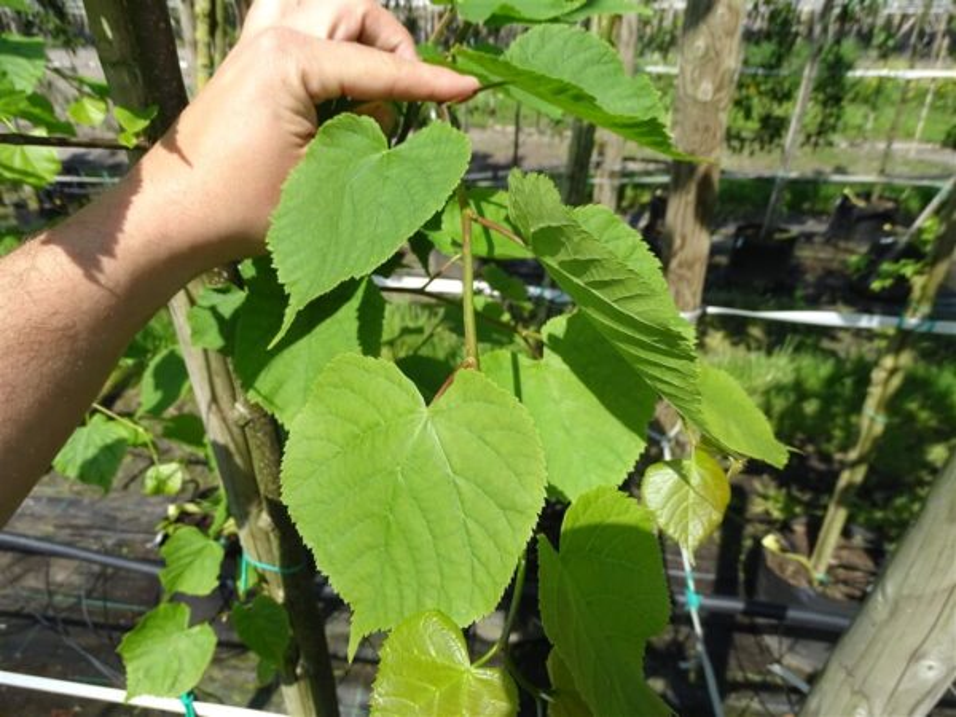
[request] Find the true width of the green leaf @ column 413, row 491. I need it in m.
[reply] A gripper closing on the green leaf @ column 413, row 491 needs an opening of about 0.104 meters.
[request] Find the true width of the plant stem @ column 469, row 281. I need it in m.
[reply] A gripper closing on the plant stem @ column 469, row 281 needs an opening of about 0.004 meters.
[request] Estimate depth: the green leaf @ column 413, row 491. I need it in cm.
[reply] From the viewpoint of this photo, the green leaf @ column 413, row 491 is 31.0 centimeters away.
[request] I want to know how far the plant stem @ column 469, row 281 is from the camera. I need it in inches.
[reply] The camera is separated from the plant stem @ column 469, row 281 by 13.1 inches.
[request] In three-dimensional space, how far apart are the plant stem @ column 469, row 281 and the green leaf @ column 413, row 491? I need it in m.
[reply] A string stretched from the plant stem @ column 469, row 281 to the green leaf @ column 413, row 491 would measure 0.086 meters.
